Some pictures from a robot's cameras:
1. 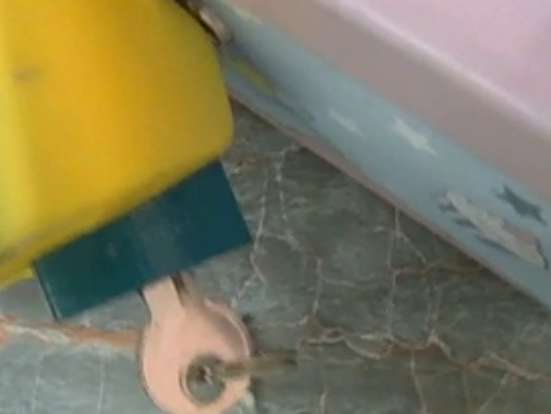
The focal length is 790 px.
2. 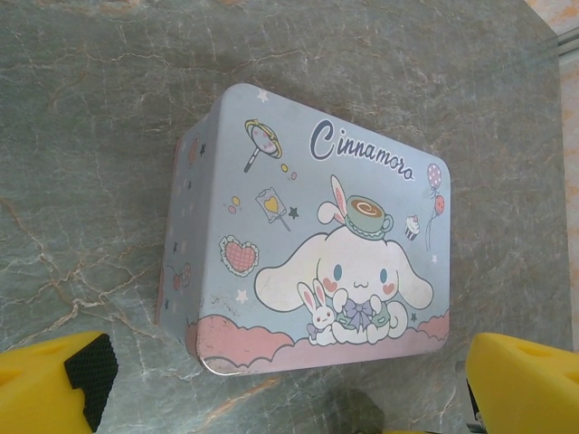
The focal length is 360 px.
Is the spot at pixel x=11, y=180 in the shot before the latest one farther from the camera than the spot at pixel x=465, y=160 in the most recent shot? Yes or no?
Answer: no
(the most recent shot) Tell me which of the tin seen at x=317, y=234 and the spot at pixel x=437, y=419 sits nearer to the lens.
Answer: the tin seen at x=317, y=234
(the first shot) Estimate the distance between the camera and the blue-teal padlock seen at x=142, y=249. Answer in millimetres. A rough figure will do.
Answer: about 87 mm
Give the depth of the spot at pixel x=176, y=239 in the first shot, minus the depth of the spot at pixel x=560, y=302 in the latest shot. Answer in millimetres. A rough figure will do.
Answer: -428 mm
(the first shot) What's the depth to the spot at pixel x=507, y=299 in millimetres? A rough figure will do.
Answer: about 141 mm
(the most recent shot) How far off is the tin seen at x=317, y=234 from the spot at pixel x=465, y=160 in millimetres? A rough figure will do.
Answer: about 304 mm
